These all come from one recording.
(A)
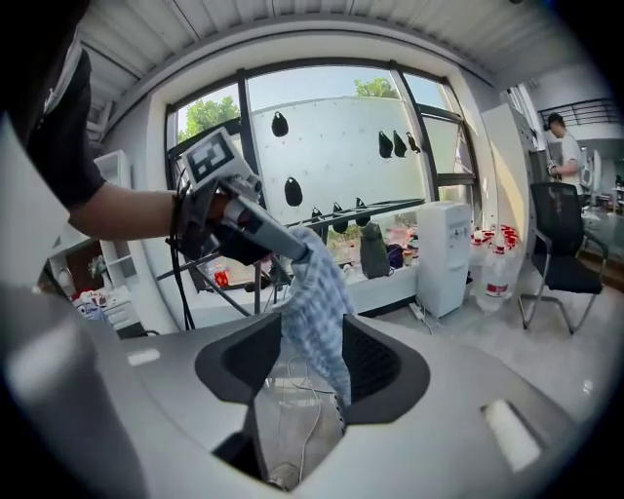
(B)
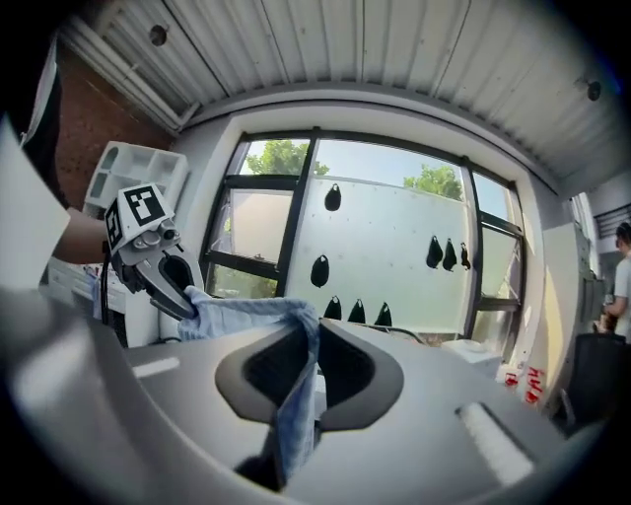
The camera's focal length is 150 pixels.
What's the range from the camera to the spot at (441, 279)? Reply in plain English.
Roughly 1035 millimeters.
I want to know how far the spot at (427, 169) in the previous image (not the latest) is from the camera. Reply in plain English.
I'd say 1171 millimeters.
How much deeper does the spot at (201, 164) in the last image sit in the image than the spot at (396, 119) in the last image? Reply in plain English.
160 millimeters more distance.
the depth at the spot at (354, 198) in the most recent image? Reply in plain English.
I'd say 1253 millimeters.
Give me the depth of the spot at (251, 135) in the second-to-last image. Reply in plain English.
1020 millimeters or so.
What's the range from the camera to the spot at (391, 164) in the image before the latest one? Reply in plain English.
Close to 1212 millimeters.
